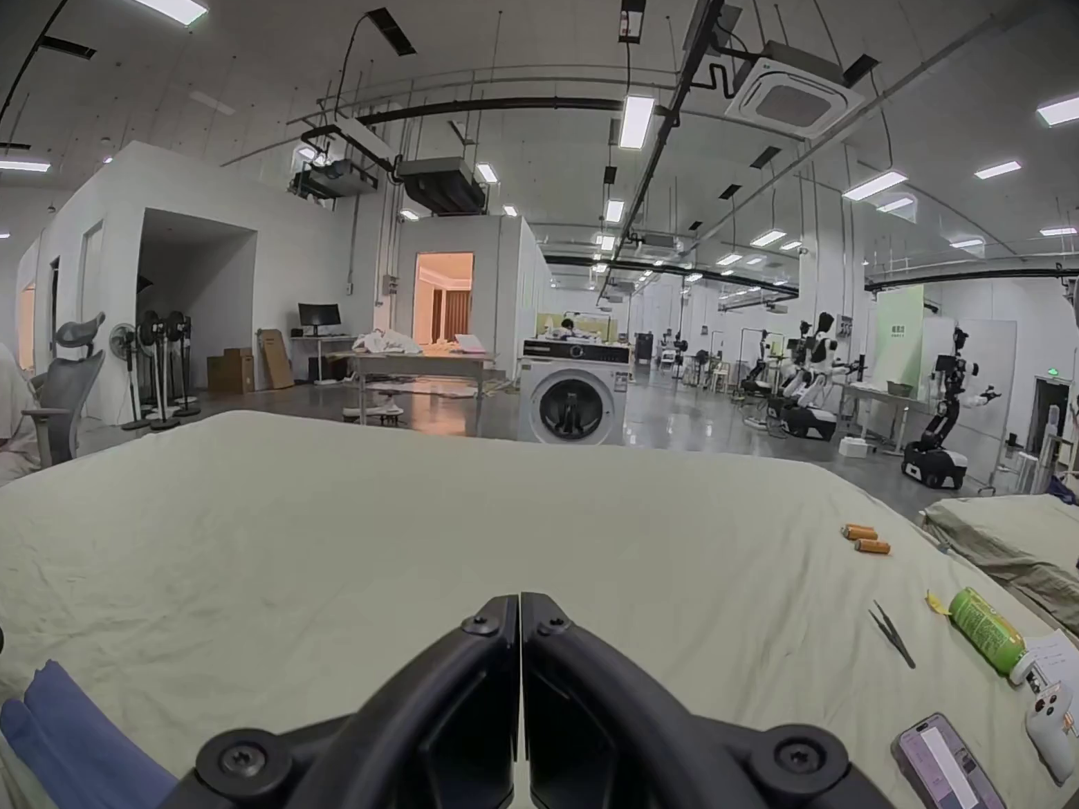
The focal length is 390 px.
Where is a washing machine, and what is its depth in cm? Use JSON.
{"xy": [572, 384], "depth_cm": 216.2}
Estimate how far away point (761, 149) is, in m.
5.645
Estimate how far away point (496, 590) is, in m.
0.439
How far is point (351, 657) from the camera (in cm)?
30.6
